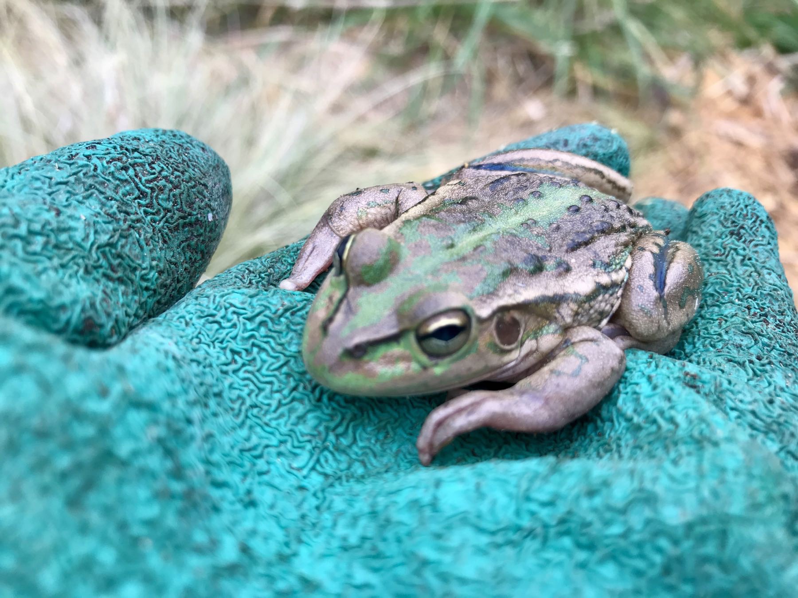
Is the frog at (494, 293) more than 0.067 metres in width?

Nope.

Camera distance of the frog at (494, 293)?

Maybe 0.088 metres.

